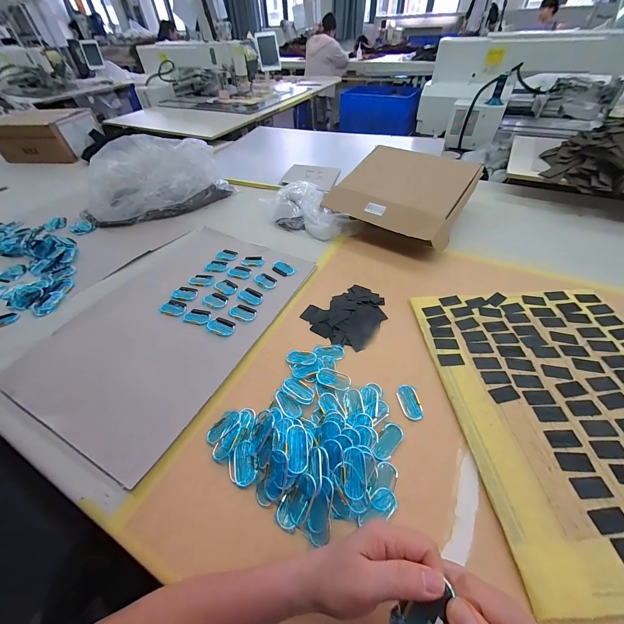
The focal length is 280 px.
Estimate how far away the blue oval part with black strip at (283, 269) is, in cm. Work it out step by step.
Endpoints: (274, 263), (293, 274)
Real size ≈ 5.6 cm
Size in pixels = √((293 - 274)² + (274 - 263)²) = 22 px
Depth = focal length × real size / size in pixels = 280 × 5.6 / 22 = 71.3 cm
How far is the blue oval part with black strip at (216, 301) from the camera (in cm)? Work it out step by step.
Endpoints: (202, 300), (228, 300)
Real size ≈ 5.7 cm
Size in pixels = 228 - 202 = 26 px
Depth = focal length × real size / size in pixels = 280 × 5.7 / 26 = 61.4 cm
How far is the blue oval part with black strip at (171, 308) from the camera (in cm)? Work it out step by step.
Endpoints: (161, 305), (185, 310)
Real size ≈ 5.4 cm
Size in pixels = √((185 - 161)² + (310 - 305)²) = 25 px
Depth = focal length × real size / size in pixels = 280 × 5.4 / 25 = 60.5 cm
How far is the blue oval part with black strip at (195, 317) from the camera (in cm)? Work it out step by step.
Endpoints: (184, 314), (210, 319)
Real size ≈ 5.4 cm
Size in pixels = √((210 - 184)² + (319 - 314)²) = 26 px
Depth = focal length × real size / size in pixels = 280 × 5.4 / 26 = 58.2 cm
